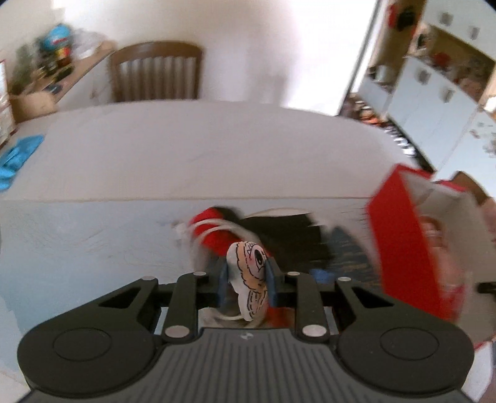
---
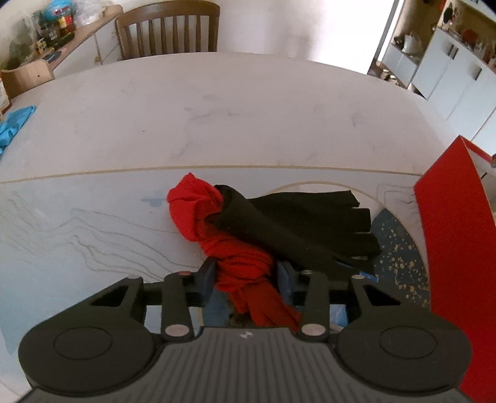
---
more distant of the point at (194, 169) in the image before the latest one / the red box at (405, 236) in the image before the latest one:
the point at (194, 169) in the image before the latest one
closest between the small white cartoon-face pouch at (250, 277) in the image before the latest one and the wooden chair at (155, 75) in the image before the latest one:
the small white cartoon-face pouch
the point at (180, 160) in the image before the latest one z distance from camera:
14.9 inches
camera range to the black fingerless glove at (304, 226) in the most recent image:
8.5 inches
